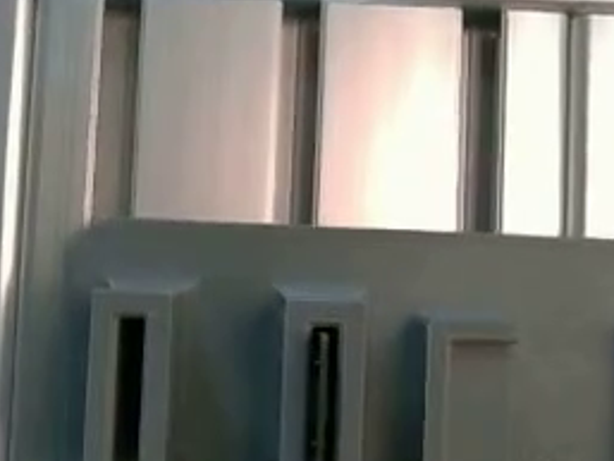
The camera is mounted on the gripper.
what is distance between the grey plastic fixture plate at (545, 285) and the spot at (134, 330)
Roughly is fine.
86 mm.

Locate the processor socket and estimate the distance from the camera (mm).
Processor socket not found.

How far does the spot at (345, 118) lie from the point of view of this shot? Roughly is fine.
207 mm.

